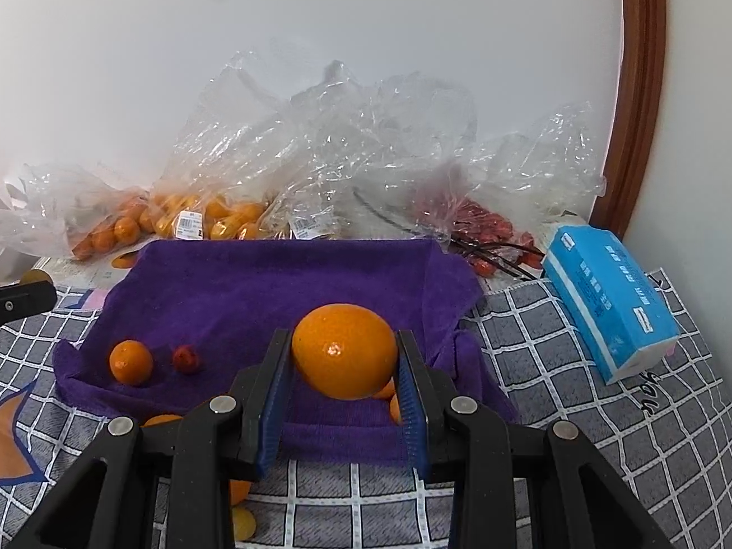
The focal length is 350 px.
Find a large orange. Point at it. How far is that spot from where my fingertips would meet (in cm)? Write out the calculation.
Where the fingertips would meet: pixel (347, 347), depth ≈ 12.9 cm
Large orange: pixel (344, 347), depth ≈ 9.9 cm
Ahead = object depth - fingertip depth = 9.9 - 12.9 = -3.0 cm
Right of the fingertips ≈ -0.1 cm
Down from the fingertips ≈ -0.9 cm
Straight-line distance = √(ahead² + right² + down²) = √((-3.0)² + (-0.1)² + (-0.9)²) = 3.1 cm
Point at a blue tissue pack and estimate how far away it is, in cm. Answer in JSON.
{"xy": [627, 327], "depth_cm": 20.4}
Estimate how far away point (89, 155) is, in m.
0.451
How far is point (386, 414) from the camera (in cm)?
22.9
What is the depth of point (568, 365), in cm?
23.7
